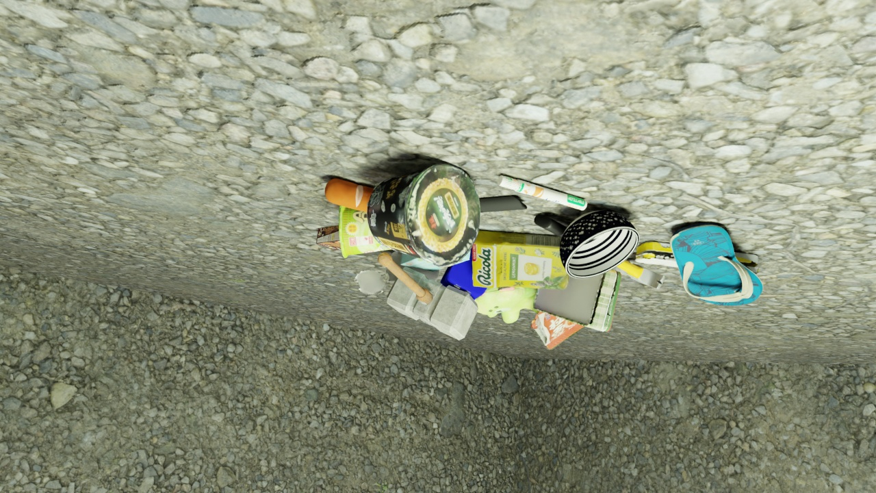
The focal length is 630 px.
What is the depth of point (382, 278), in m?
1.330
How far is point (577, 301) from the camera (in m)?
1.174
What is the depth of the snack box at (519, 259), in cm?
115.2
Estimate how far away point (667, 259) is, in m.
1.091
